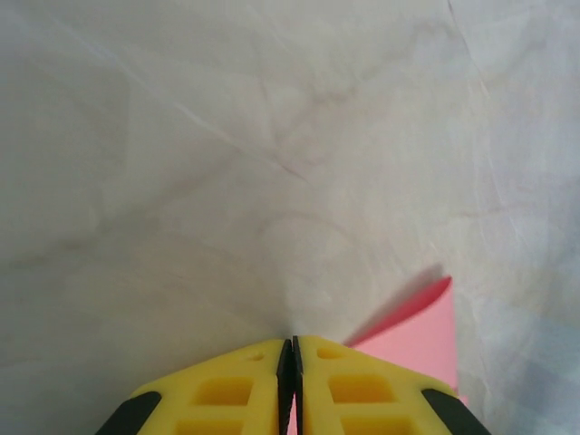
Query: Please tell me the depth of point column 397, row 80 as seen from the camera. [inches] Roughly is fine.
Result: 4
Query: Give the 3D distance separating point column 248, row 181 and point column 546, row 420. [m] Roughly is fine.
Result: 0.28
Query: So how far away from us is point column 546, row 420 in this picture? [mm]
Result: 235
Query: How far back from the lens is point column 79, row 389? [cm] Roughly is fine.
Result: 7
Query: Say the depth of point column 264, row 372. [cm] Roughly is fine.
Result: 7
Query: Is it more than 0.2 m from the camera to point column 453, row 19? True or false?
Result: false
